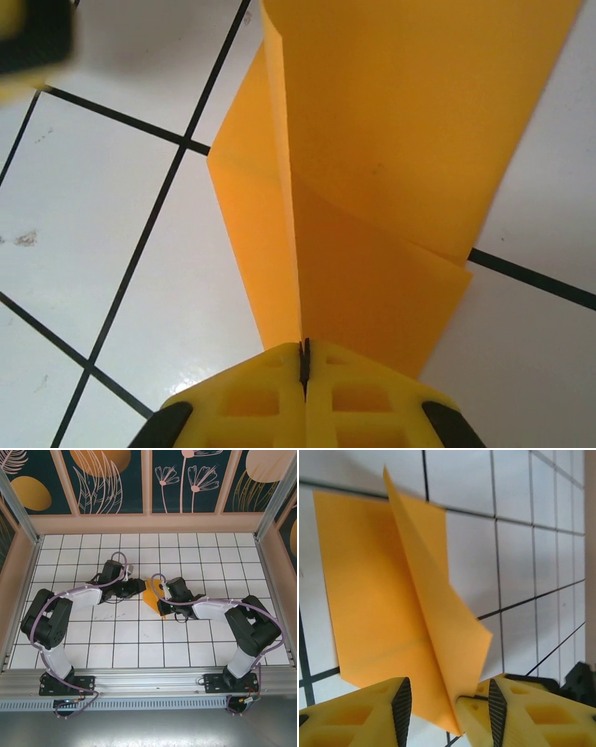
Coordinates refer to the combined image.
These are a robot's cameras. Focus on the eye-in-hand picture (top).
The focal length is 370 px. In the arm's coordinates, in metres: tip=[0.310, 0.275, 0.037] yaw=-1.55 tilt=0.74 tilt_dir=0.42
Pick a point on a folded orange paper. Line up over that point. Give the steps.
Folded orange paper: pixel (391, 140)
Going straight down, the gripper lands at: (333, 351)
Gap right in the image ≈ 0.023 m
Gap up in the image ≈ 0.067 m
Image right, in the arm's axes = (cos(yaw), sin(yaw)) = (cos(-1.55), sin(-1.55)) = (0.021, -1.000)
Image up, in the arm's axes = (-sin(yaw), cos(yaw)) = (1.000, 0.021)
Move = gap right * image right + gap up * image up = 0.023 * (0.021, -1.000) + 0.067 * (1.000, 0.021) = (0.067, -0.022) m
Target = tip + move = (0.310, 0.275) + (0.067, -0.022) = (0.377, 0.253) m
Distance to move = sqrt(0.067^2 + (-0.022)^2) = 0.071 m
Lined up already (within 0.02 m)? 0.071 >= 0.02, so no
